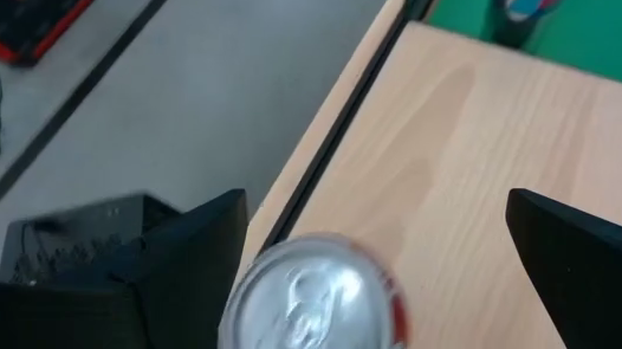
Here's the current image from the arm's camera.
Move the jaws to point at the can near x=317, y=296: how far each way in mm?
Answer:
18 left, then 32 down
